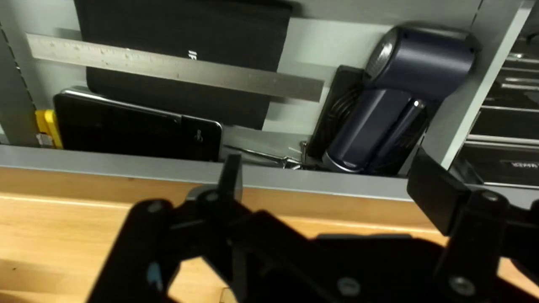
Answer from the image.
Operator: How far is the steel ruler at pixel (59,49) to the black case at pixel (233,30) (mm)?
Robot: 185 mm
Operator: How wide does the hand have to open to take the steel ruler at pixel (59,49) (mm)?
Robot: 24 mm
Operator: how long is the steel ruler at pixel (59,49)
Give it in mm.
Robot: 310 mm
